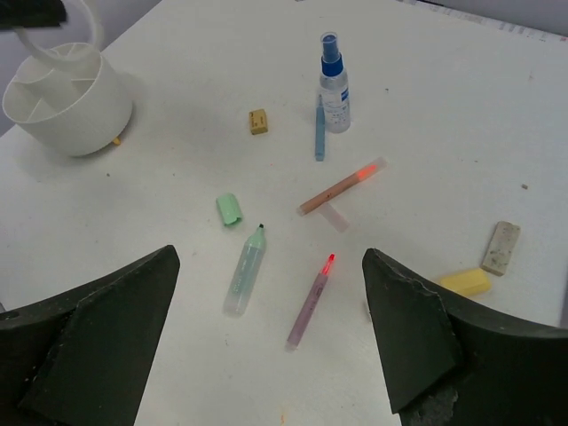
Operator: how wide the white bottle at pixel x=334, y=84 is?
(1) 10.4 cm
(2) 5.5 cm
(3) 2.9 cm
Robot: 3
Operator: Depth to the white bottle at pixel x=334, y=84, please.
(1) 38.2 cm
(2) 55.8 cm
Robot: 1
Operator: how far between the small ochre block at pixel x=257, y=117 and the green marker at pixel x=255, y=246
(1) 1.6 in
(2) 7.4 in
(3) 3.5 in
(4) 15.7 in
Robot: 2
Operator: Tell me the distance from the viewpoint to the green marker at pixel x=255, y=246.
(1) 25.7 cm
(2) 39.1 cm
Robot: 2
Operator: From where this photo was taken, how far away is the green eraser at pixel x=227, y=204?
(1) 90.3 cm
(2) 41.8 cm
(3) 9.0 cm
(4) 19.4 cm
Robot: 2
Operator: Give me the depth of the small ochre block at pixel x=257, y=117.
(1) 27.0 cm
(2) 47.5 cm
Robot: 2
